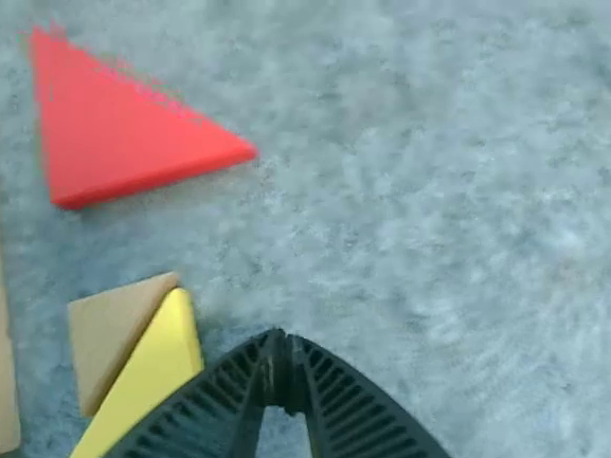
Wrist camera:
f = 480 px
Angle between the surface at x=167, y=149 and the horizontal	1°
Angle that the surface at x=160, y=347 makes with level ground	5°
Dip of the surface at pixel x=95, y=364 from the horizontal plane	3°
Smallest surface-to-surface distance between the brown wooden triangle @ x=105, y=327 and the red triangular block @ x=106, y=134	0.03 m
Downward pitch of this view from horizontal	74°
